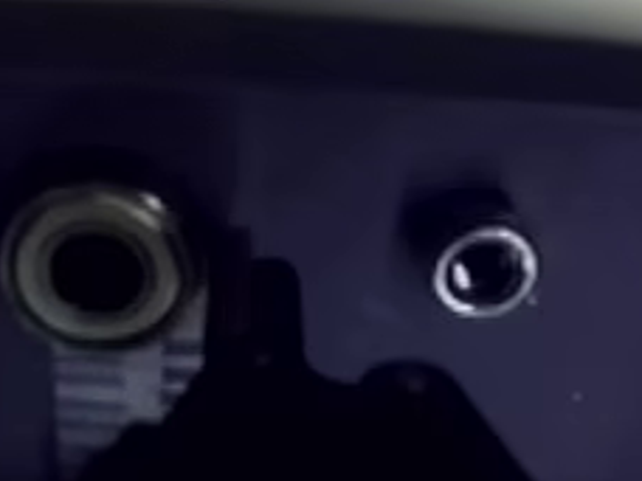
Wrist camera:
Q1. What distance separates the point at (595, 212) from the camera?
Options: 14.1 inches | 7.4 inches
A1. 7.4 inches

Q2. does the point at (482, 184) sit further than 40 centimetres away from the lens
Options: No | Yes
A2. No

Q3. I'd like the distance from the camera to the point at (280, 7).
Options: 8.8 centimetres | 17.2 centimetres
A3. 17.2 centimetres

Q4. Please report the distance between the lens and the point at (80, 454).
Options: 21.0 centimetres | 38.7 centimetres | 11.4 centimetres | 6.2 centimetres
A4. 21.0 centimetres

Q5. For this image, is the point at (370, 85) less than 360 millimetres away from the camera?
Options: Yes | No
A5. Yes

